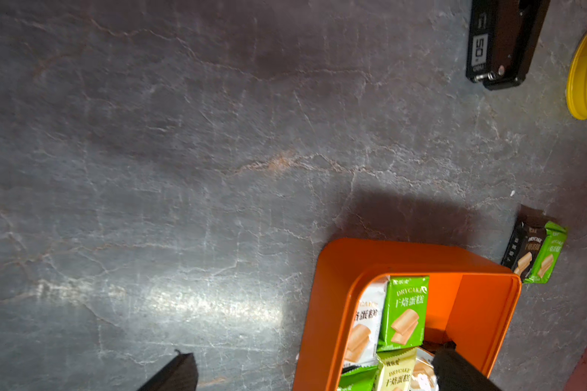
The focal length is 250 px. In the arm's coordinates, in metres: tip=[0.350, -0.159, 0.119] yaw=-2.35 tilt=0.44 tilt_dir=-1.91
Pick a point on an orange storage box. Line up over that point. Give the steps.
Orange storage box: pixel (474, 289)
Spot straight below the gripper: (261, 255)
Offset right in the image ≈ 0.224 m
Offset up in the image ≈ -0.069 m
Image right, in the arm's axes = (cos(yaw), sin(yaw)) = (cos(-2.35), sin(-2.35)) = (-0.703, -0.711)
Image up, in the arm's axes = (-sin(yaw), cos(yaw)) = (0.711, -0.703)
Move = offset right · image right + offset up · image up = 0.224 · (-0.703, -0.711) + (-0.069) · (0.711, -0.703) = (-0.207, -0.111) m
Target = tip + move = (0.350, -0.159) + (-0.207, -0.111) = (0.143, -0.270) m
Distance to move = √((-0.207)² + (-0.111)²) = 0.235 m
Already lined up (within 0.02 m)? 0.235 ≥ 0.02, so no
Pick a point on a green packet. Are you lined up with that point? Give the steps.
Green packet: pixel (407, 291)
Spot straight below the gripper: (261, 255)
Offset right in the image ≈ 0.119 m
Offset up in the image ≈ -0.040 m
Image right, in the arm's axes = (cos(yaw), sin(yaw)) = (cos(-2.35), sin(-2.35)) = (-0.703, -0.711)
Image up, in the arm's axes = (-sin(yaw), cos(yaw)) = (0.711, -0.703)
Move = offset right · image right + offset up · image up = 0.119 · (-0.703, -0.711) + (-0.040) · (0.711, -0.703) = (-0.112, -0.056) m
Target = tip + move = (0.350, -0.159) + (-0.112, -0.056) = (0.238, -0.215) m
Distance to move = √((-0.112)² + (-0.056)²) = 0.125 m
Lined up (within 0.02 m)? 0.125 ≥ 0.02, so no
